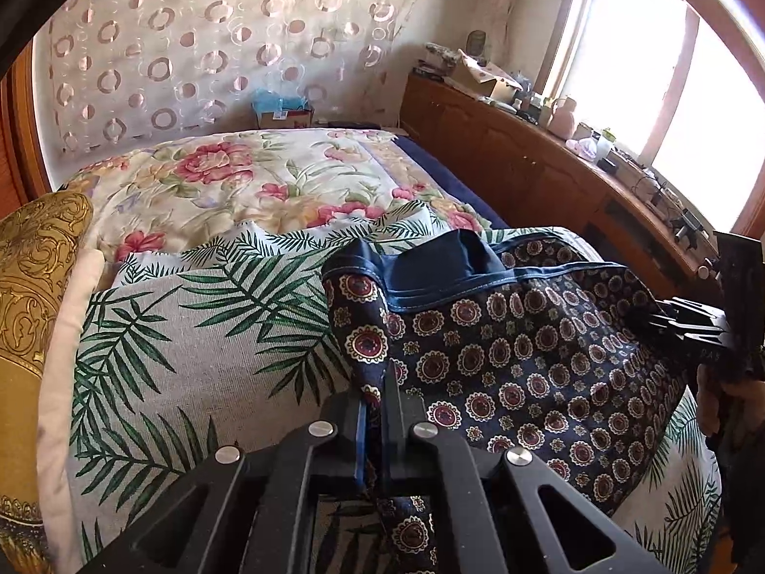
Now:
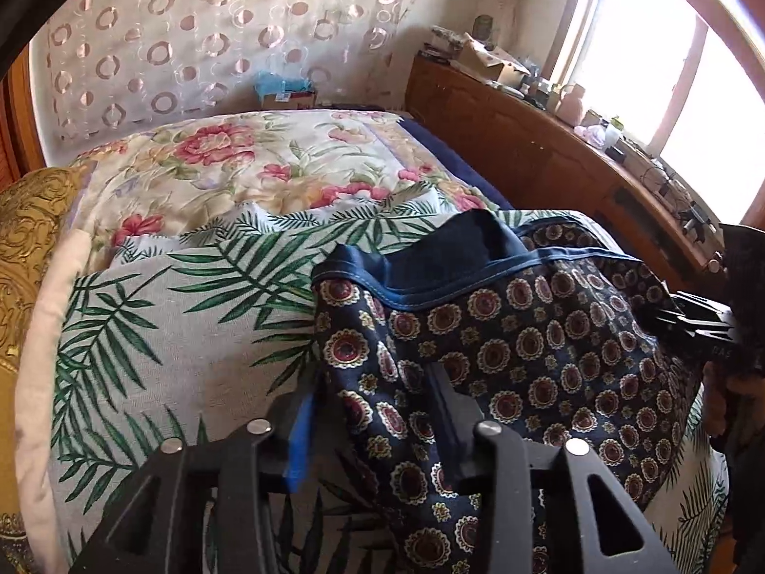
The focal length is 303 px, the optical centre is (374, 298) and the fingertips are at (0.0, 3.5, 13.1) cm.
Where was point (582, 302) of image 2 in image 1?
[552, 318]
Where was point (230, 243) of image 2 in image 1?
[233, 265]
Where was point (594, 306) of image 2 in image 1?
[565, 322]
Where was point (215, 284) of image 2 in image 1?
[221, 302]
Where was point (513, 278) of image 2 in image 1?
[493, 292]
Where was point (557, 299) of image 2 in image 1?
[529, 314]
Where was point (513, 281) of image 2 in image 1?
[493, 294]
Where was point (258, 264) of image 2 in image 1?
[260, 285]
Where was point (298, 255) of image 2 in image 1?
[295, 276]
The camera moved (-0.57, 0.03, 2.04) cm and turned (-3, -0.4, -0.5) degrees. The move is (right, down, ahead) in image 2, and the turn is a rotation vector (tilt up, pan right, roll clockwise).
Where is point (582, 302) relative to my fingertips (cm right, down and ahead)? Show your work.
Same point in image 1: (552, 318)
Lens distortion: too large to triangulate
Depth ≈ 14.0 cm
Right of the camera ≈ 11.6 cm
Down from the camera ≈ 0.2 cm
From the fingertips = (right, down, depth) - fingertips = (11.6, 0.2, 14.0) - (0.0, 3.5, 13.1) = (11.6, -3.3, 0.9) cm
If I closed now, would that point be between the fingertips? no
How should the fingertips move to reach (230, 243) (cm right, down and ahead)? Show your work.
Same point in image 1: (233, 265)
Lens distortion: small
Without the rotation = (233, 265) rotated by (3, 0.4, 0.5) degrees = (235, 248)
Shift in x = 235 - 230 = 5 px, too small to triangulate
Depth ≈ 15.8 cm
Right of the camera ≈ -8.3 cm
Down from the camera ≈ -3.2 cm
From the fingertips = (right, down, depth) - fingertips = (-8.3, -3.2, 15.8) - (0.0, 3.5, 13.1) = (-8.3, -6.7, 2.7) cm
If I closed now, would that point be between the fingertips? no
